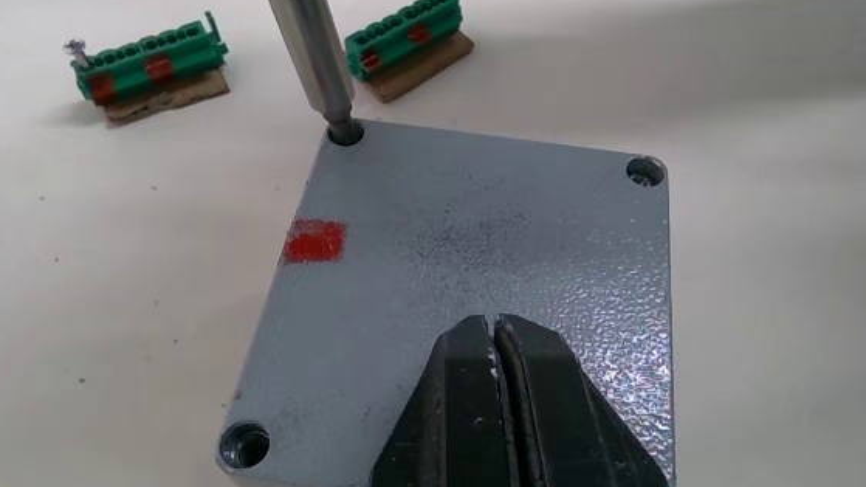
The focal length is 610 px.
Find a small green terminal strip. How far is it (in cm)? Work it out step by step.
Position in the image: (434, 17)
Edge pixels: (396, 12), (418, 50)
Size in the image = sqrt((418 - 396)**2 + (50 - 12)**2) = 44 px
True size ~ 1.5 cm
Depth = focal length * true size / size in the image = 610 * 1.5 / 44 = 20.8 cm
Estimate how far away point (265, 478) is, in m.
0.091
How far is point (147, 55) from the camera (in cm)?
19.0
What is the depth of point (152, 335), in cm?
16.4
